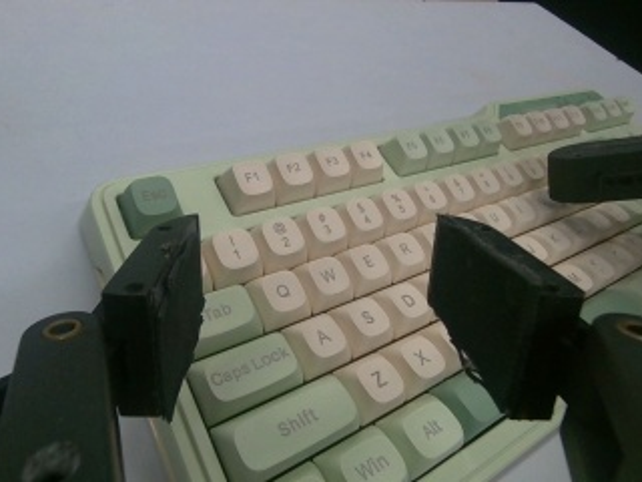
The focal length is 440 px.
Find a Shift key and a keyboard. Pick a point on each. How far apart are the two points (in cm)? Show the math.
Shift key: at (271, 436), depth ≈ 11.5 cm
Keyboard: at (330, 396), depth ≈ 12.6 cm
Gap in the image plane ≈ 1.8 cm
Depth gap = 12.6 - 11.5 = 1.1 cm
Total distance = √(gap in the image plane² + depth gap²) = √(1.8² + 1.1²) = 2.1 cm
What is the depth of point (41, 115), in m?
0.211
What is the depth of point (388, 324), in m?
0.146
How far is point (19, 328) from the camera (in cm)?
14.6
